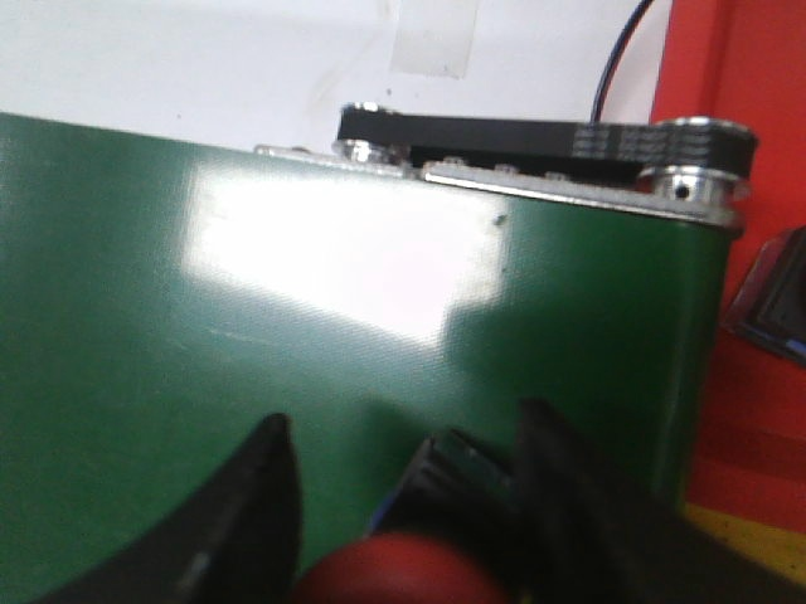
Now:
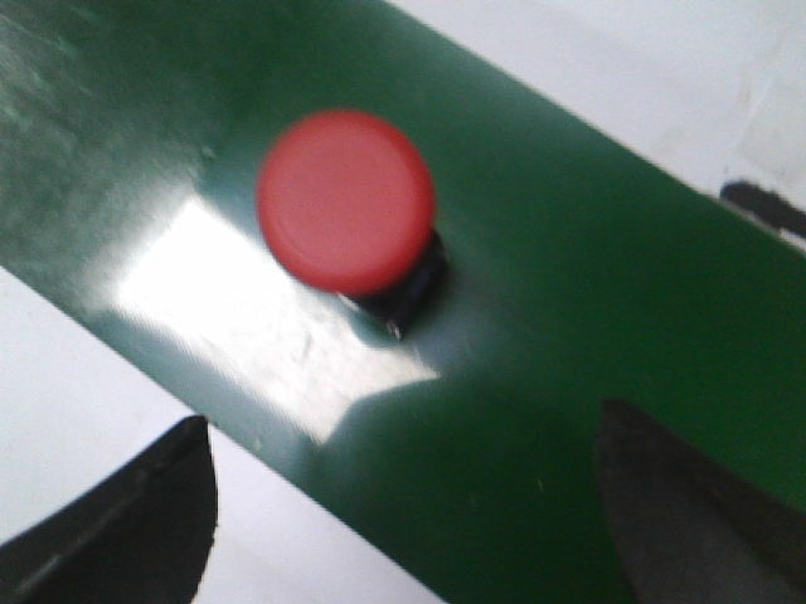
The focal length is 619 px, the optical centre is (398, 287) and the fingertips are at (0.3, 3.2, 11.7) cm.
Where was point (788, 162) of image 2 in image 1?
[448, 57]
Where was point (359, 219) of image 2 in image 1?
out of view
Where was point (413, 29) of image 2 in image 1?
out of view
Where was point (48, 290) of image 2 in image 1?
out of view
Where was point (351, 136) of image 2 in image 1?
out of view
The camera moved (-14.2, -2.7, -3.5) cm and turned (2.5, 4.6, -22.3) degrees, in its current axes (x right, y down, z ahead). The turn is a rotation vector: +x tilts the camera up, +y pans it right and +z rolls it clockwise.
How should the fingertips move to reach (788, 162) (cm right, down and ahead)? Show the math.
In image 1: (448, 57)
Lens distortion: small
Without the rotation = (448, 57) rotated by (-2.5, -4.6, 22.3) degrees = (476, 114)
Disparity in x = 476 - 788 = -312 px
Pixels from centre = 476 - 398 = 78 px
Depth = (focal length · move right - pixels from centre · move ahead) / disparity = (619 · (-14.2) - 78 · (-3.5)) / (-312) = (-8789.8 - (-273)) / (-312) = -8516.8 / (-312) = 27.3 cm
Right of the camera ≈ 17.0 cm
Down from the camera ≈ -5.4 cm
Offset = (right, down, depth) - fingertips = (17.0, -5.4, 27.3) - (0.3, 3.2, 11.7) = (16.7, -8.6, 15.6) cm
If I closed now, would that point be between the fingertips? no
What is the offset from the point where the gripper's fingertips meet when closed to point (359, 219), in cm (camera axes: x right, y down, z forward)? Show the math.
In image 1: out of view, so can't triangulate
Estimated depth ≈ 10.9 cm
Right of the camera = (x - centre x) · depth / focal length = (359 - 398) · 10.9 / 619 = -0.7 cm
Down from the camera = (y - centre y) · depth / focal length = (219 - 287) · 10.9 / 619 = -1.2 cm
Offset = (right, down, depth) - fingertips = (-0.7, -1.2, 10.9) - (0.3, 3.2, 11.7) = (-1.0, -4.4, -0.8) cm
If I closed now, would that point be between the fingertips? no
